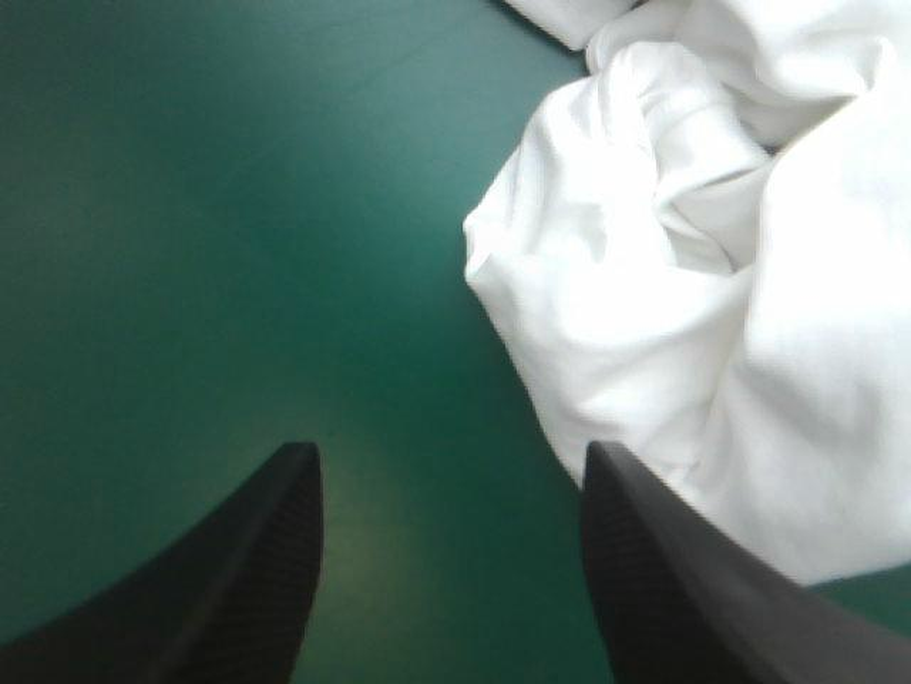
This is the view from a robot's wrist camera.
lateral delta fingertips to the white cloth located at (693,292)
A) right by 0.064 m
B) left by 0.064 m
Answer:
A
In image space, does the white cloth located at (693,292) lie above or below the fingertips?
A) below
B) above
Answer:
B
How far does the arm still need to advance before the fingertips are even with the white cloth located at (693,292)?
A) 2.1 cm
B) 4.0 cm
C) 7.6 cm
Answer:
C
